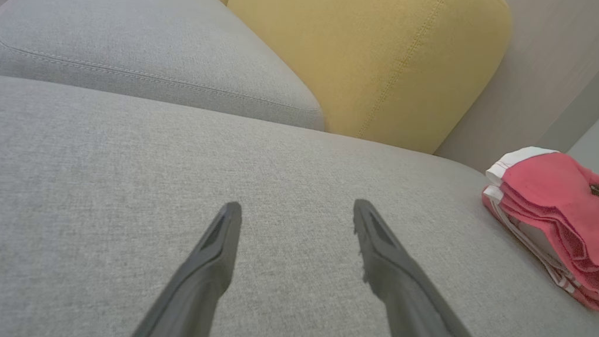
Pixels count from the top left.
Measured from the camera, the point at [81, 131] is 0.189 m away.
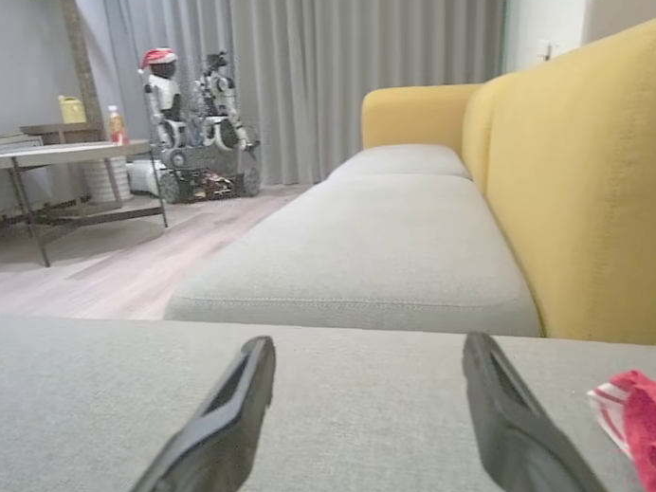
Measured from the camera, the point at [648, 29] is 0.505 m away.
